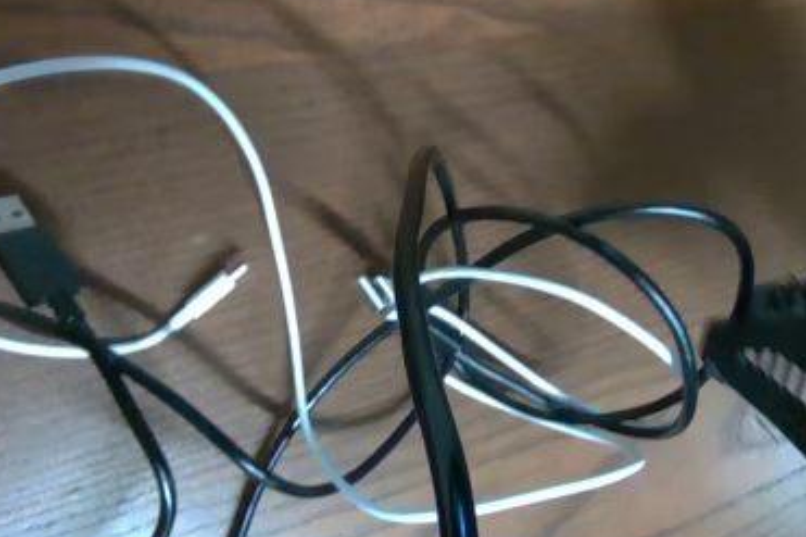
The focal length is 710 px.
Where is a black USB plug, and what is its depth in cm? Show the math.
Position in the image: (42, 275)
Edge pixels: (1, 265), (46, 235)
Span in the image = √((46 - 1)² + (265 - 235)²) = 54 px
Actual span ≈ 1.5 cm
Depth = focal length · actual span / span in the image = 710 · 1.5 / 54 = 19.7 cm
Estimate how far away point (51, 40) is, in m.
0.209
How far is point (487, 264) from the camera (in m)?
0.287
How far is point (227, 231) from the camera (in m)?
0.238
